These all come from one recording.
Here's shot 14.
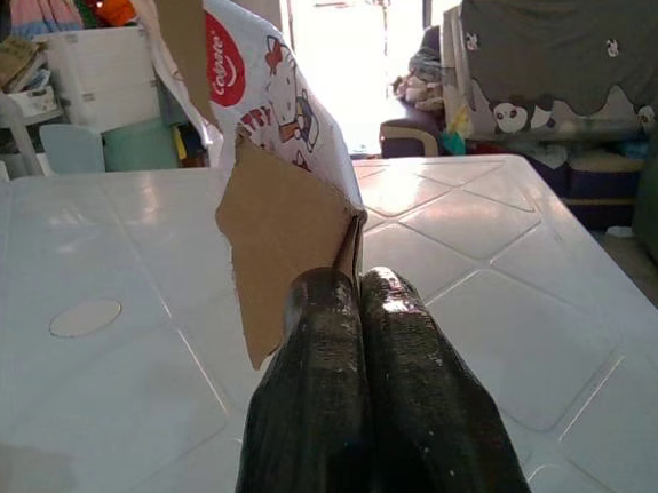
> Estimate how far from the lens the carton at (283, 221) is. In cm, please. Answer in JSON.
{"answer_cm": 15}
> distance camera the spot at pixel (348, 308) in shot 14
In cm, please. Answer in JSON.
{"answer_cm": 8}
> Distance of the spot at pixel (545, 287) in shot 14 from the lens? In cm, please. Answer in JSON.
{"answer_cm": 33}
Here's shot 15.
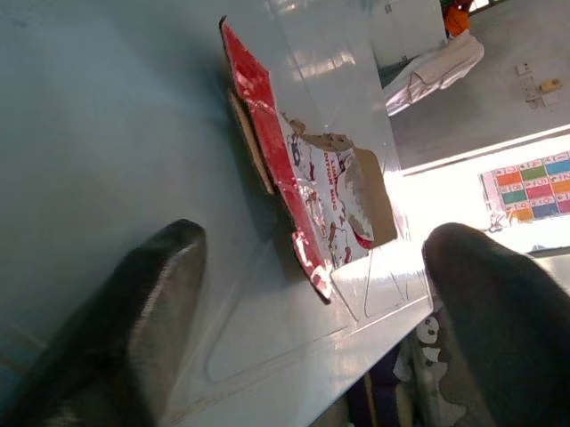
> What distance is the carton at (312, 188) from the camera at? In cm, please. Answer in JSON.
{"answer_cm": 21}
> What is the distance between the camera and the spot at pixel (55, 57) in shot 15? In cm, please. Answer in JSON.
{"answer_cm": 9}
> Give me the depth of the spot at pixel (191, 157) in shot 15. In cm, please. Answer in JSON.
{"answer_cm": 12}
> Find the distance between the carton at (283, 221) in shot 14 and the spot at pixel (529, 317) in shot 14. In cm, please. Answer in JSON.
{"answer_cm": 21}
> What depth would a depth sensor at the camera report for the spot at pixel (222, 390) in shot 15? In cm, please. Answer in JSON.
{"answer_cm": 11}
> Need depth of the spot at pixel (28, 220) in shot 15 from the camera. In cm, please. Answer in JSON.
{"answer_cm": 7}
